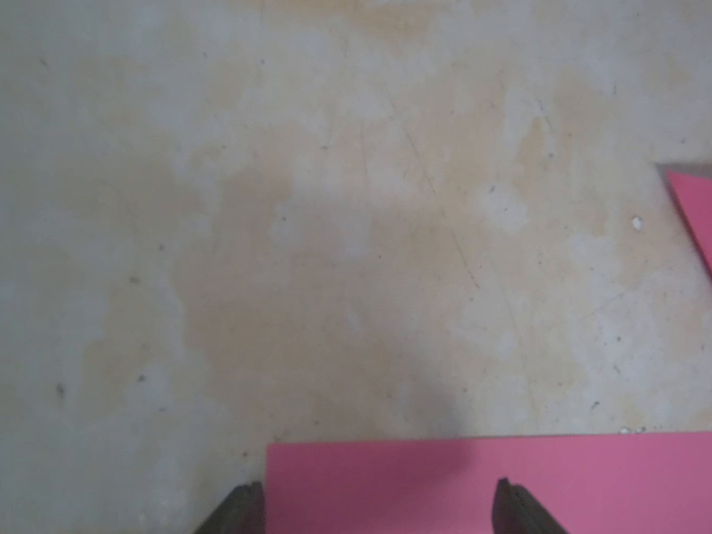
the pink paper at <689, 512> vertical offset from gripper line, tool frame (millimetres; positive means up): -29
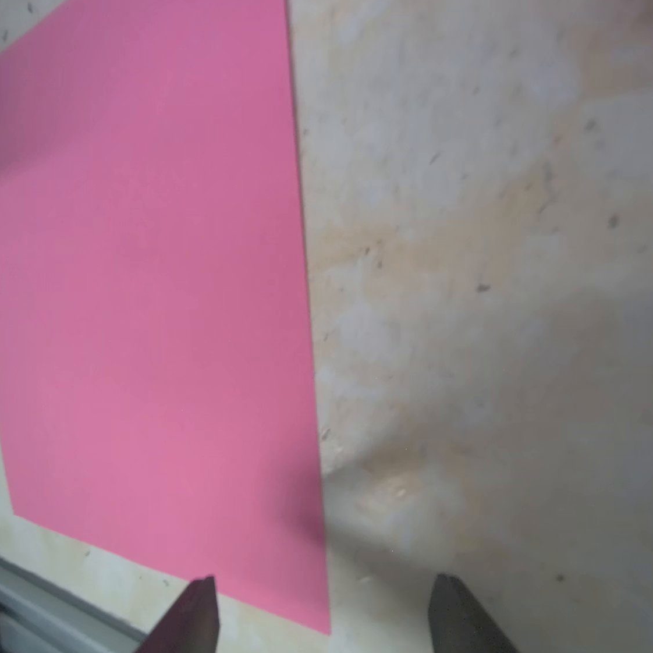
the pink paper at <123, 130> vertical offset from gripper line, tool frame (millimetres; count up as positive): +93
